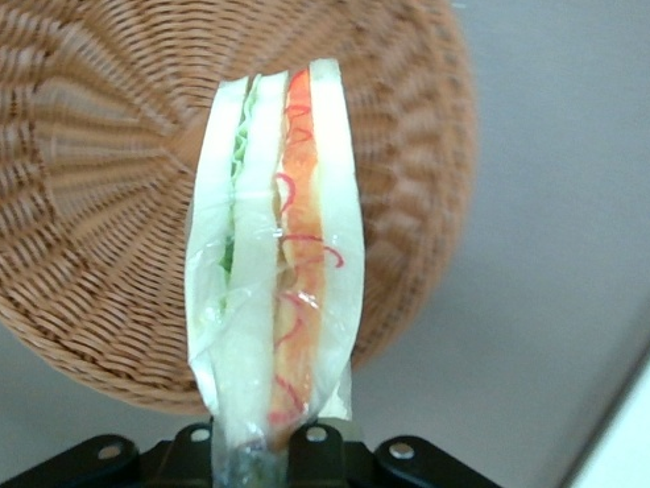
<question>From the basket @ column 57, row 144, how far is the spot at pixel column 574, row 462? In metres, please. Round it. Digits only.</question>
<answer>0.38</answer>
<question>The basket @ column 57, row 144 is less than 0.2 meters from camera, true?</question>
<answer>no</answer>
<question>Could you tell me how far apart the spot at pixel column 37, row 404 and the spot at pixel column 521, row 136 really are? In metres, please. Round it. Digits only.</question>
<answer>0.37</answer>
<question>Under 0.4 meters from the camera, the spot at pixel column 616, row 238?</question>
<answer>yes</answer>
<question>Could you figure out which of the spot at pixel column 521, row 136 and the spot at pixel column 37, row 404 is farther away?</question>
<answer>spot at pixel column 37, row 404</answer>
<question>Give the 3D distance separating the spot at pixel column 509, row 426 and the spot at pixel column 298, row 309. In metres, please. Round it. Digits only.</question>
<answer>0.25</answer>
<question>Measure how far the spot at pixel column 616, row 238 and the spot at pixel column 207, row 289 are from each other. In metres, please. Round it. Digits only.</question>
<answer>0.26</answer>
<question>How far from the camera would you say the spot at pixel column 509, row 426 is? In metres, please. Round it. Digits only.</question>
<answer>0.33</answer>
